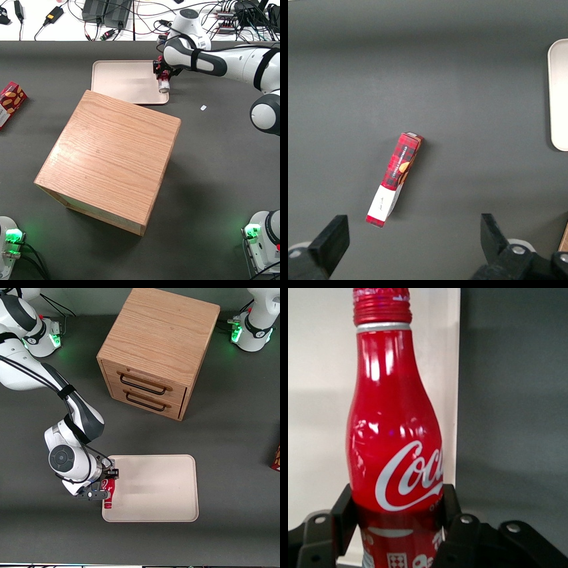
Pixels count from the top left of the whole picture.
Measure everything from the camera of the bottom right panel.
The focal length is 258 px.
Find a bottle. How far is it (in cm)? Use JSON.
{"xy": [396, 435], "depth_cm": 10.9}
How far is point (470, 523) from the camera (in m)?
0.10
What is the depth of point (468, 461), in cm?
21.1
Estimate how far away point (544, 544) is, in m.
0.09
